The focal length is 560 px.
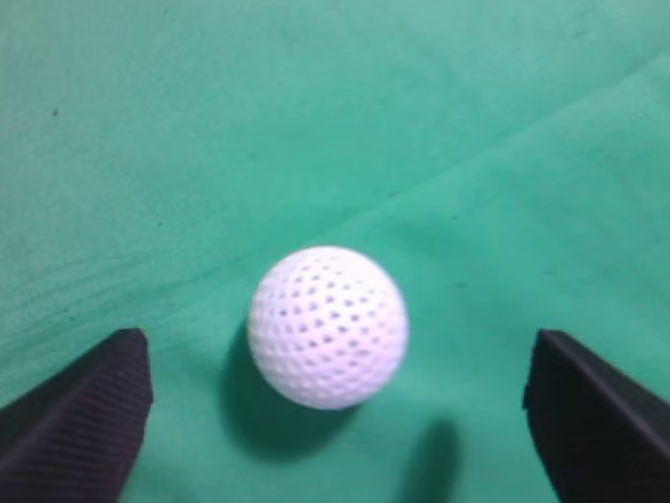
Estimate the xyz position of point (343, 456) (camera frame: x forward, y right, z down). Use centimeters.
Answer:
(16.9, 0.3, 6.0)

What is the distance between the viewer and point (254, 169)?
167 millimetres

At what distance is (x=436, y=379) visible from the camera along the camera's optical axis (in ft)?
0.56

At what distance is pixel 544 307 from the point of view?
169 millimetres

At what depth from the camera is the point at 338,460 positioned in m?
0.17

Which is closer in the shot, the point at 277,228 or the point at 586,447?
the point at 586,447

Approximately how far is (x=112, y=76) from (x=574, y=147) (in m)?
0.14

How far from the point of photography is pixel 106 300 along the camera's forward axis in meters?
0.17

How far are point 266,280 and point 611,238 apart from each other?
0.10 m

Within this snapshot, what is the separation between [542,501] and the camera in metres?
0.10

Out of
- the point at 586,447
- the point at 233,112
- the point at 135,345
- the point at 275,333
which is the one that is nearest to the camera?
the point at 586,447

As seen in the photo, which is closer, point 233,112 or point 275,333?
point 275,333

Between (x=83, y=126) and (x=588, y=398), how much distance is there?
150 millimetres

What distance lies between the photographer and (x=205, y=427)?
0.552 ft

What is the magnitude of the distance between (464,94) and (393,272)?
2.28 inches

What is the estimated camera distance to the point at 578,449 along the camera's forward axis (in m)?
0.09

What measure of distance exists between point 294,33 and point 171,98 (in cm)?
4.2

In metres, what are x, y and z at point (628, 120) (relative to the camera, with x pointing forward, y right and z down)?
(0.170, 0.089, -0.040)

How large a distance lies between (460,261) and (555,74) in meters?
0.06

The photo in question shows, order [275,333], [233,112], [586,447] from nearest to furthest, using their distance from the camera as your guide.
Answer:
1. [586,447]
2. [275,333]
3. [233,112]

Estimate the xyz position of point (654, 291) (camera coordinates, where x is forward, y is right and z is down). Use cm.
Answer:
(17.0, 9.5, 1.2)

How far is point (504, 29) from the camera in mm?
169
